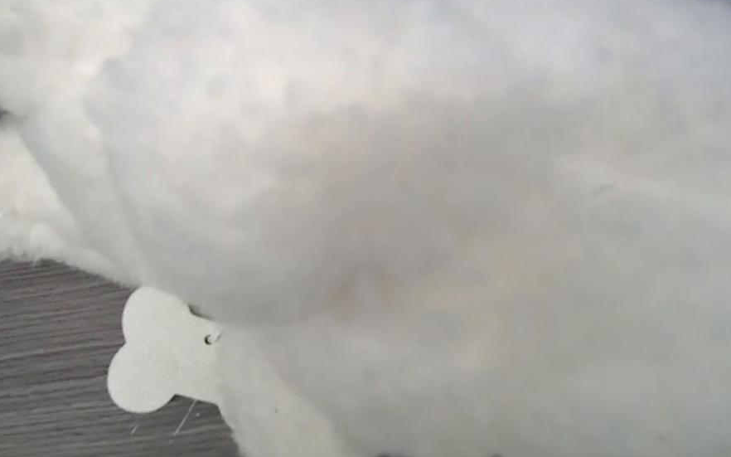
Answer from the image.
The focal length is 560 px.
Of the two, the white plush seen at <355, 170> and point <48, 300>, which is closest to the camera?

the white plush seen at <355, 170>

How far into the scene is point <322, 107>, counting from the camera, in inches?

2.8 inches

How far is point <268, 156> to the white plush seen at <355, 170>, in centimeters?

1.1 centimeters

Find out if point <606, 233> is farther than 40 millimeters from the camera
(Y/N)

Y

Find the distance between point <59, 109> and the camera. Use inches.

4.4 inches

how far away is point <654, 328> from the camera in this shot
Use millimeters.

69 millimeters

